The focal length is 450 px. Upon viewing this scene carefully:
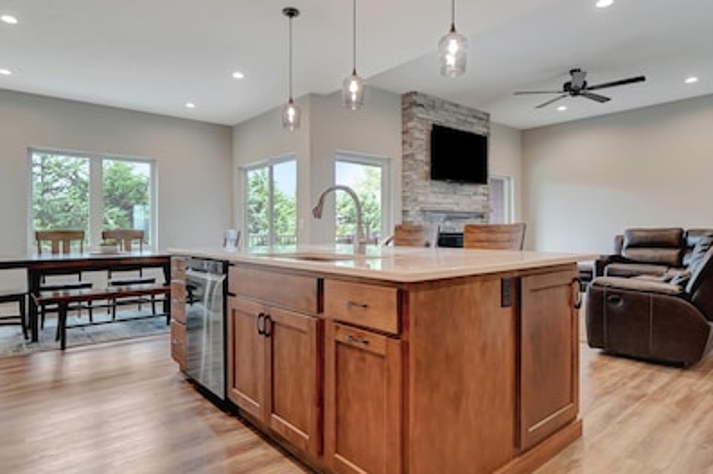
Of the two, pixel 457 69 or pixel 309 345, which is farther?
pixel 457 69

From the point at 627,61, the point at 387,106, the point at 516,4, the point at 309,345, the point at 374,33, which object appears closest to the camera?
the point at 309,345

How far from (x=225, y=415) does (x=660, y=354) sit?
306 centimetres

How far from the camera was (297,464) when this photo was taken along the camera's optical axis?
2.07 metres

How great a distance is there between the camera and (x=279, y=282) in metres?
2.06

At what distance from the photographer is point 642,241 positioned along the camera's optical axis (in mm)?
5732

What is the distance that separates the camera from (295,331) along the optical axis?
77.0 inches

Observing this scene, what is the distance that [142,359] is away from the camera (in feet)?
12.1

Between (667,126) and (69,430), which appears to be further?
(667,126)

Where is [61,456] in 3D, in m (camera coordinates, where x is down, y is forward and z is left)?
(1.01, 2.18, 1.34)

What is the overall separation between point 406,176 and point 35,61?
14.5 ft

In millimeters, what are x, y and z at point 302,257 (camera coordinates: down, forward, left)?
(98, 2225, 253)

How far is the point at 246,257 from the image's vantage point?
229 cm

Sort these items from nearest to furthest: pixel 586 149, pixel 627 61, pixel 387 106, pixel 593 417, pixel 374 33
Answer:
pixel 593 417
pixel 374 33
pixel 627 61
pixel 387 106
pixel 586 149

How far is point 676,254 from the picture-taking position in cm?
530

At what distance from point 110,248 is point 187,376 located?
9.49 ft

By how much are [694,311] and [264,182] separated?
18.3ft

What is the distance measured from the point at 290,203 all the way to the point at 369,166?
48.1 inches

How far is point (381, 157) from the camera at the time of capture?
6295mm

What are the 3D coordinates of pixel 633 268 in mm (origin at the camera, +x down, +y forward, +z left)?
(377, 5321, -3379)

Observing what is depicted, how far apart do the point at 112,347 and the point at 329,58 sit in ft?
10.9

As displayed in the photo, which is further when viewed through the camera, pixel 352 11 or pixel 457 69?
pixel 352 11

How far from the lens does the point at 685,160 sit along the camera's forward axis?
21.3ft
